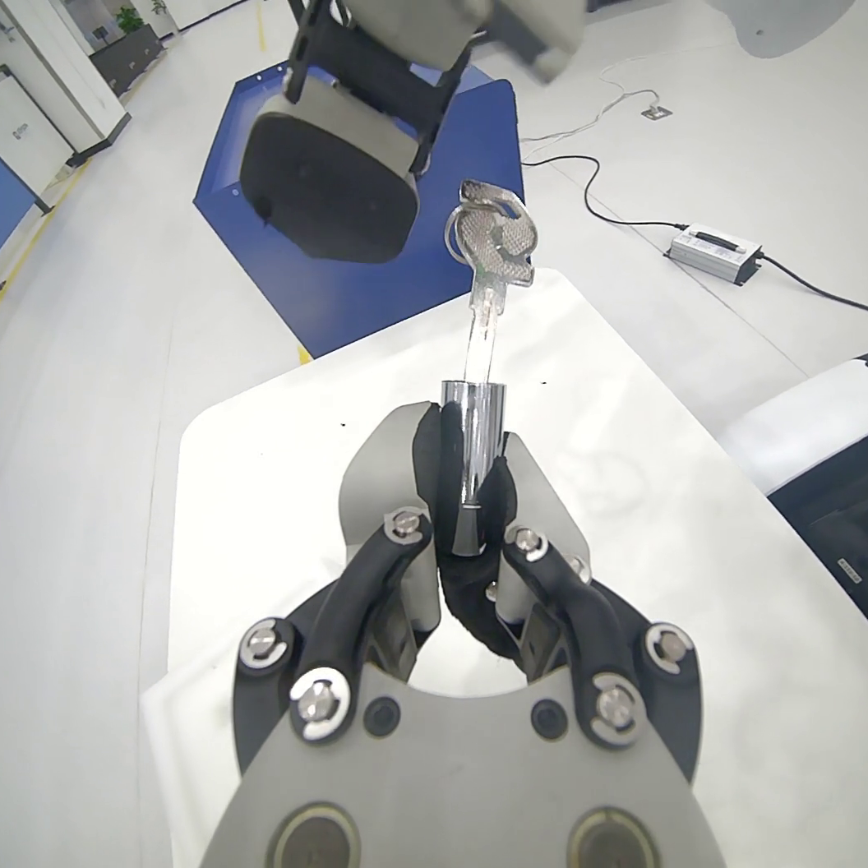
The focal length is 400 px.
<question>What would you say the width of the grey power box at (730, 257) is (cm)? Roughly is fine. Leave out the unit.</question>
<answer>15</answer>
